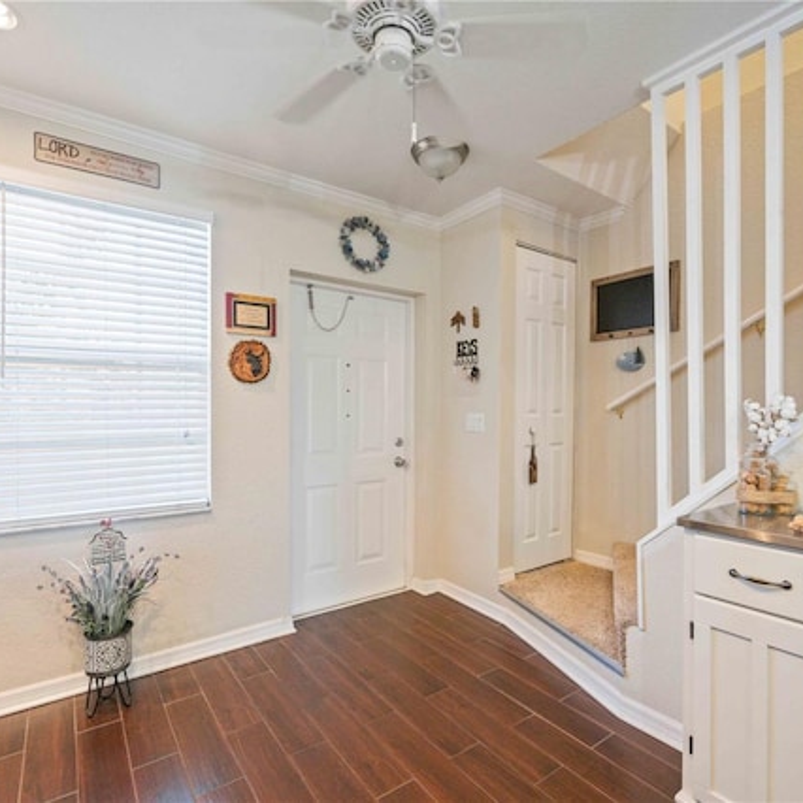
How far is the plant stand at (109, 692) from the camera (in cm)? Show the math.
Edge pixels: (91, 674), (91, 718)
Real size ≈ 19.5 cm
Apparent size = 718 - 674 = 44 px
Focal length ≈ 490 px
Distance = focal length * real size / apparent size = 490 * 19.5 / 44 = 217.2 cm
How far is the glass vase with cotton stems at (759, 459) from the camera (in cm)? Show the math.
Edge pixels: (778, 396), (777, 515)
Real size ≈ 38.0 cm
Apparent size = sqrt((778 - 777)^2 + (515 - 396)^2) = 119 px
Distance = focal length * real size / apparent size = 490 * 38.0 / 119 = 156.5 cm
